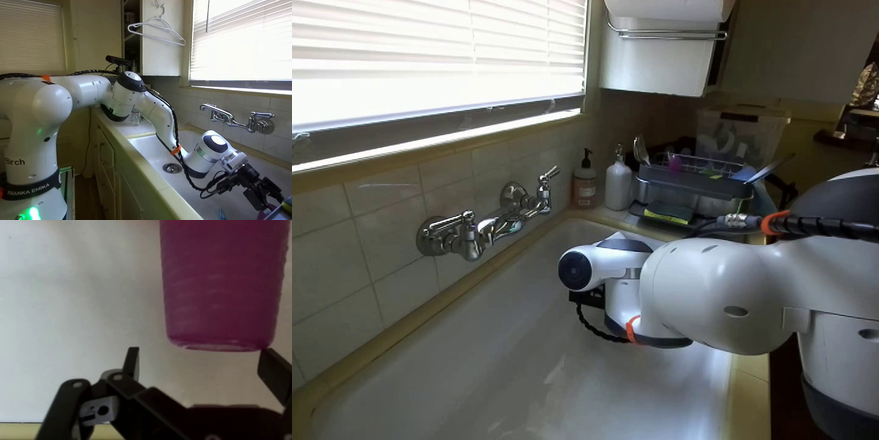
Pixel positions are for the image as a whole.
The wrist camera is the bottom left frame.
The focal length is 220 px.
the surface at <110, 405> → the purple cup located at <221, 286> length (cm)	7.9
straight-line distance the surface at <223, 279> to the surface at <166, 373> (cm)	12.4
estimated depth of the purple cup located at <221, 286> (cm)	9.8
